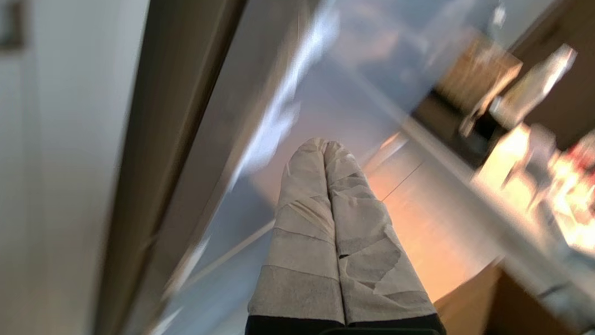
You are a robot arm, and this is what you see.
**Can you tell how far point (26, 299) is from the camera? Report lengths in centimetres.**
about 29.9 centimetres

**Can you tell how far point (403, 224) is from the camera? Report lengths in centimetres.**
about 189.6 centimetres

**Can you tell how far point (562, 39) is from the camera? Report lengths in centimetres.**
about 219.1 centimetres

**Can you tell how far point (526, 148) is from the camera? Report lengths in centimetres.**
about 97.9 centimetres

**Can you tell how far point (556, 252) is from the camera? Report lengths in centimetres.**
about 77.6 centimetres

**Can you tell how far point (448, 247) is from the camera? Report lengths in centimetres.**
about 195.2 centimetres

